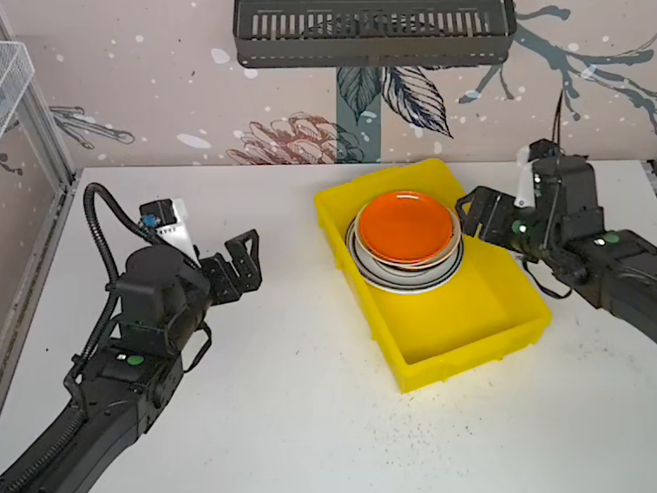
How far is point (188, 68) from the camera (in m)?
1.123
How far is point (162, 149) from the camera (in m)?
1.261
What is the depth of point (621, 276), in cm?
60.9
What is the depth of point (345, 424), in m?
0.908
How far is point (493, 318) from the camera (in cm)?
102.8
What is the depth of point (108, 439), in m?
0.551
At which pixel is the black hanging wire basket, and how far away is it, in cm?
(285, 21), 96.9 cm
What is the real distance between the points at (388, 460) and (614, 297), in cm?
41.3
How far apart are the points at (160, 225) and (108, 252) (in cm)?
11.5
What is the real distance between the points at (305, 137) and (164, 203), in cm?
55.5
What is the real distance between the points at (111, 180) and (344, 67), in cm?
51.6
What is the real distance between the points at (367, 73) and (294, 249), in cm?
34.7
